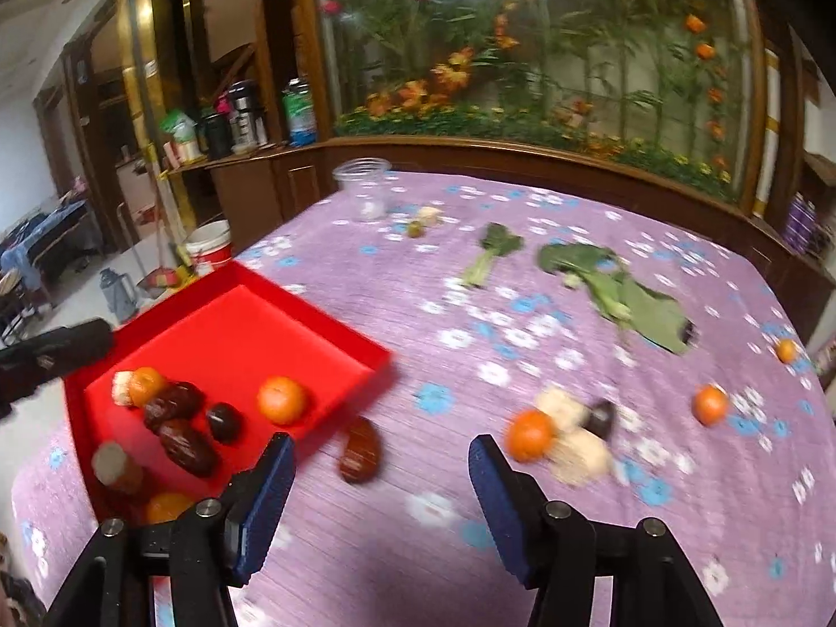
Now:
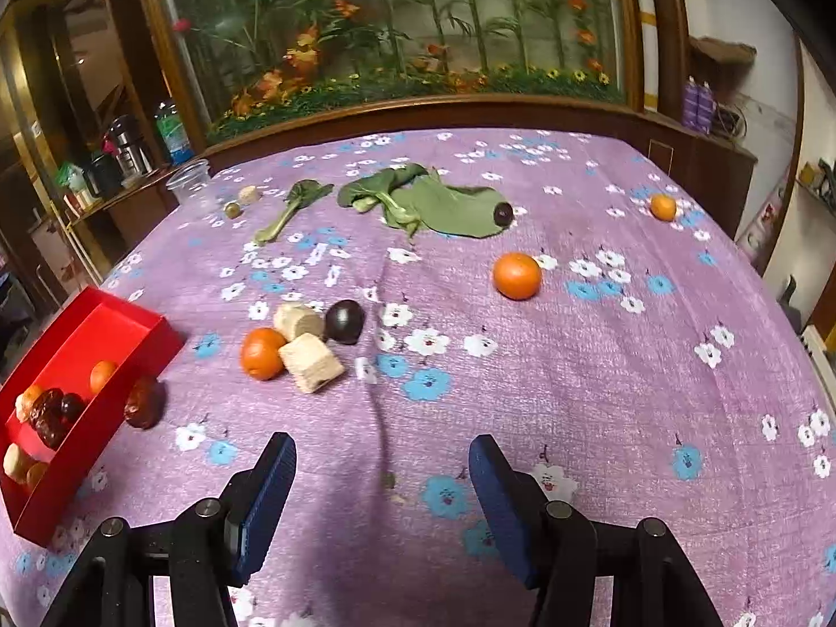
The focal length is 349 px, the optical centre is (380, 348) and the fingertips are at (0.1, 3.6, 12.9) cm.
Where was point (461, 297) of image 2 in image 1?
[671, 413]
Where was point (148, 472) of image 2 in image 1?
[368, 543]
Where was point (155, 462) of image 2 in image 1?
[378, 532]
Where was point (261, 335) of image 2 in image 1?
[540, 420]
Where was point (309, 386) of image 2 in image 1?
[567, 476]
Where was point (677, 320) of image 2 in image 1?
[787, 460]
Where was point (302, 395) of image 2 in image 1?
[557, 483]
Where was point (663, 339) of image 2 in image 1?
[778, 476]
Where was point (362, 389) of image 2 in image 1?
[613, 489]
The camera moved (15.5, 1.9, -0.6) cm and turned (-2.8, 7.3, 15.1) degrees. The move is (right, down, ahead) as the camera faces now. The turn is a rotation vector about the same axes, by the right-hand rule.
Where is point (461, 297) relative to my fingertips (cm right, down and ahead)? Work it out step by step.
Match in image 1: (671, 413)
Lens distortion: too large to triangulate
Estimated depth ≈ 24.3 cm
Right of the camera ≈ 5.8 cm
Down from the camera ≈ -3.7 cm
From the fingertips = (right, down, depth) − fingertips = (5.8, -3.7, 24.3) − (0.1, 3.6, 12.9) = (5.7, -7.3, 11.4) cm
Would the fingertips close on that exact spot? no
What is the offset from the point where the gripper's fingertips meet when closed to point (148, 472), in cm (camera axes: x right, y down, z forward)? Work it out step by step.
Match in image 1: (368, 543)
Lens distortion: too large to triangulate
Estimated depth ≈ 18.7 cm
Right of the camera ≈ -15.7 cm
Down from the camera ≈ 8.4 cm
From the fingertips = (right, down, depth) − fingertips = (-15.7, 8.4, 18.7) − (0.1, 3.6, 12.9) = (-15.8, 4.8, 5.8) cm
Would the fingertips close on that exact spot? no
